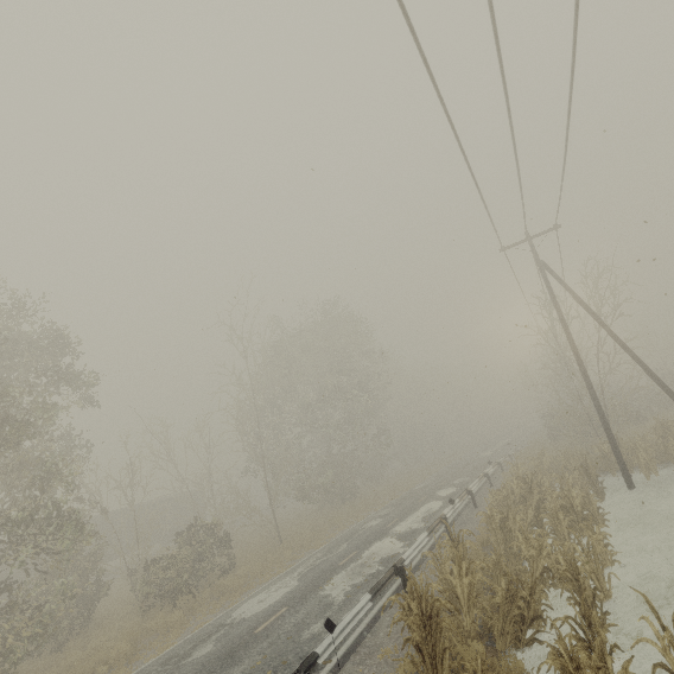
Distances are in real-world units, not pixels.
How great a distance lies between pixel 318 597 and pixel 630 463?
15896mm

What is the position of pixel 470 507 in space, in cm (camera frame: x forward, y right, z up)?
(2019, 714, -910)

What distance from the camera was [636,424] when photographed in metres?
28.9

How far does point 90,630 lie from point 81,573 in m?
2.70

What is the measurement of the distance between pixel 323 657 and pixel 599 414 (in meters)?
15.0

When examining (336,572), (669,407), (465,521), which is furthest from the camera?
(669,407)

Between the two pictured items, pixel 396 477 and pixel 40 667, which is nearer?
pixel 40 667

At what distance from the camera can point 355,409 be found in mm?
34853

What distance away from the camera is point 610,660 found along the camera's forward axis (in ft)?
18.4

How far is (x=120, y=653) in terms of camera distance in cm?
1377

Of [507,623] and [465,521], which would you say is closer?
[507,623]

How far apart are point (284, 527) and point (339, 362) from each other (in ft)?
47.8

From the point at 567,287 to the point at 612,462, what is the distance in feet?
29.8

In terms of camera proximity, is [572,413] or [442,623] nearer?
[442,623]

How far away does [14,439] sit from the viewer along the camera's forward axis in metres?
12.2

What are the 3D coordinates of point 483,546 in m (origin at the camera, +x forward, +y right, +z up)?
(13.78, 5.34, -7.62)

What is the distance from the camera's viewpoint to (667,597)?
337 inches

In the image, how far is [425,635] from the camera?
6534mm

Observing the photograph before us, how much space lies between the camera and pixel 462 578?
837 cm

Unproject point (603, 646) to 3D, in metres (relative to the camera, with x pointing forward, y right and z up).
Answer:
(5.99, 4.22, -4.90)

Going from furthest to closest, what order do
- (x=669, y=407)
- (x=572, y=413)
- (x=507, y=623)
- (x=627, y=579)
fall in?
(x=669, y=407)
(x=572, y=413)
(x=627, y=579)
(x=507, y=623)
